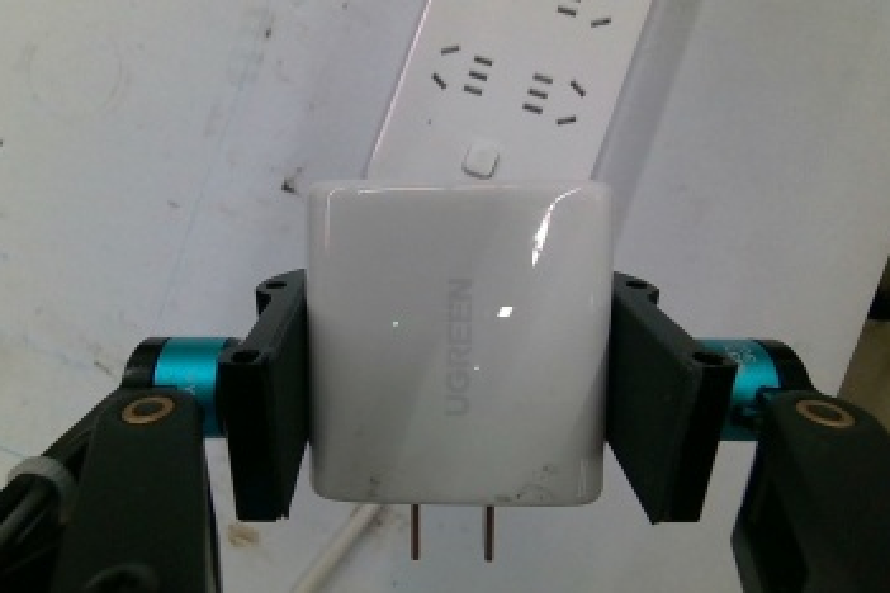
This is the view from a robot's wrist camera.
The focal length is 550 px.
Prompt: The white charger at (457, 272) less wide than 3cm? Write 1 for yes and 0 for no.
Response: 0

